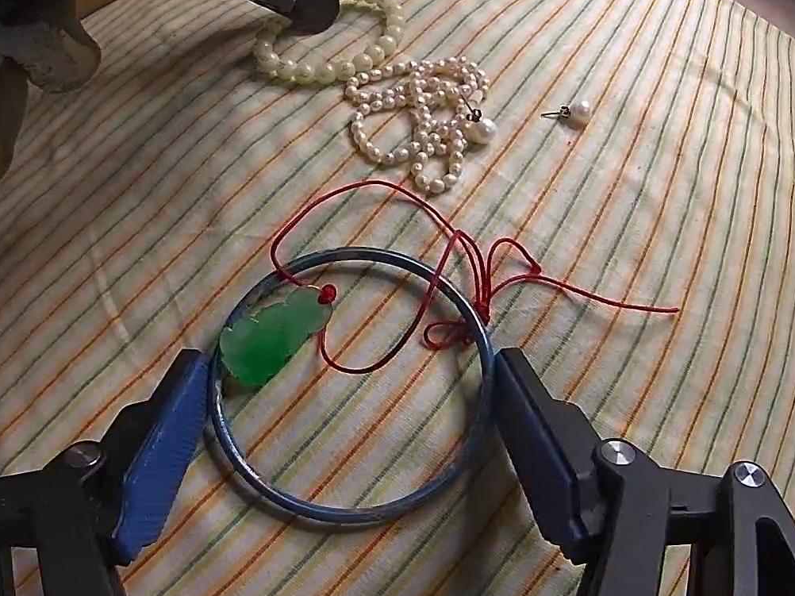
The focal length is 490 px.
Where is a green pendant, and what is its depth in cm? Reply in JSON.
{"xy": [270, 336], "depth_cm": 12.1}
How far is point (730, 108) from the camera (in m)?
0.161
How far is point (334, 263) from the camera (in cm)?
13.3
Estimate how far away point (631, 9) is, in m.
0.199
